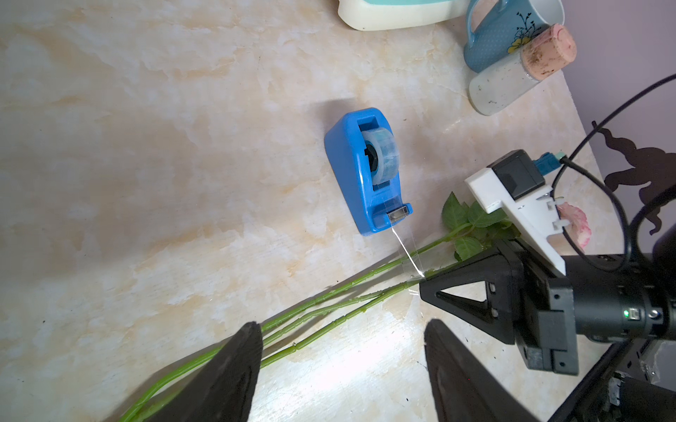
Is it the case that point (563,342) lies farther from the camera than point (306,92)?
no
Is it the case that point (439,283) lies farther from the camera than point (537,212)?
yes
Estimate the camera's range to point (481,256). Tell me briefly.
Roughly 22.2 centimeters from the viewpoint.
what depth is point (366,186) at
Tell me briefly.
Estimated at 23.3 centimeters.
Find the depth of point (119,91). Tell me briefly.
Somewhere near 20.0 centimeters.
